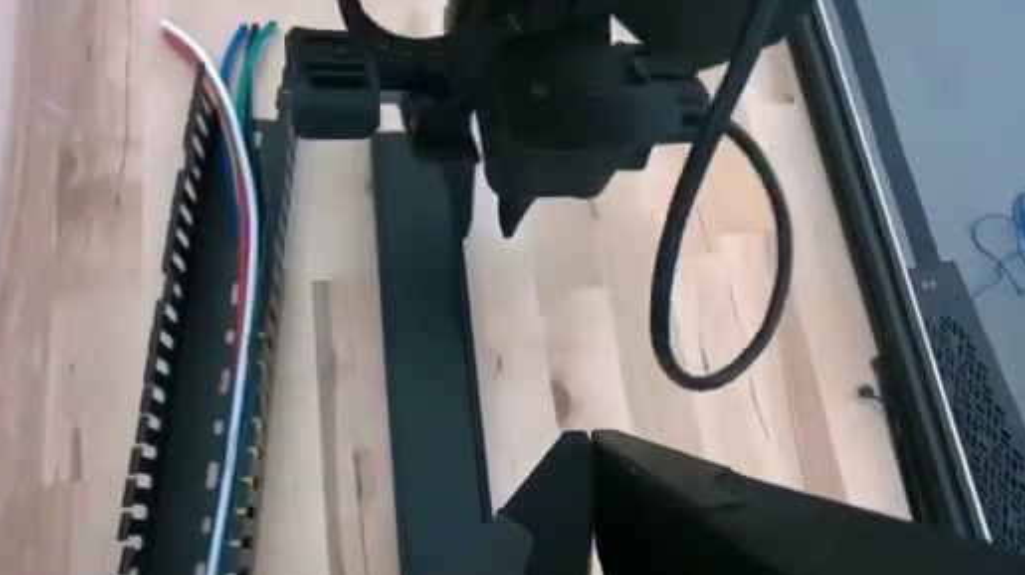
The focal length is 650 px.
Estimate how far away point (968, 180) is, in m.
1.65
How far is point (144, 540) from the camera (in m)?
0.30
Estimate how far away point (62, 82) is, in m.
0.38
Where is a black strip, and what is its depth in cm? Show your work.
Location: (432, 390)
Endpoints: (387, 361), (473, 354)
Size in pixels = √((473 − 387)² + (361 − 354)²) = 86 px
True size ≈ 4.9 cm
Depth = focal length × true size ÷ size in pixels = 650 × 4.9 ÷ 86 = 37.0 cm
